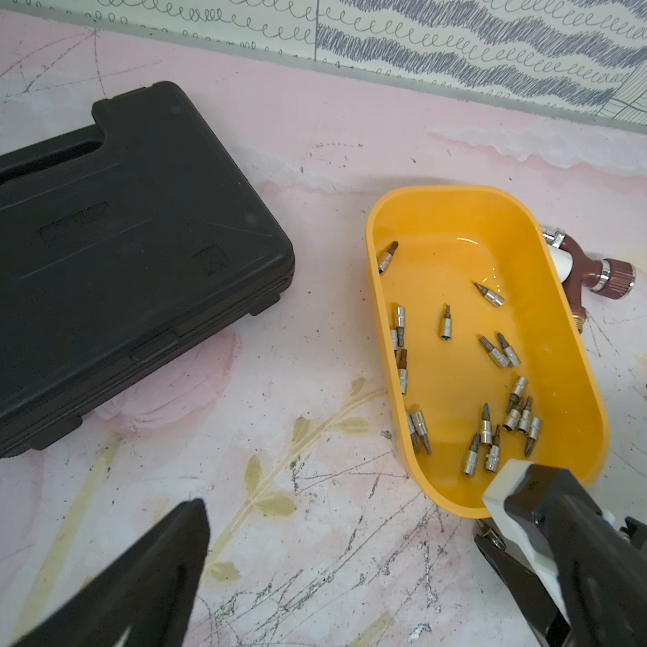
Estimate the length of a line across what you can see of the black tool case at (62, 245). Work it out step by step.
Real size ~ 19.1 cm
Edges: (19, 150), (127, 386)
Size in the image = sqrt((127 - 19)**2 + (386 - 150)**2) = 260 px
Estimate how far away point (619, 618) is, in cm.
7.5
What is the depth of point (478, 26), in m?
0.425
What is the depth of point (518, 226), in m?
0.340
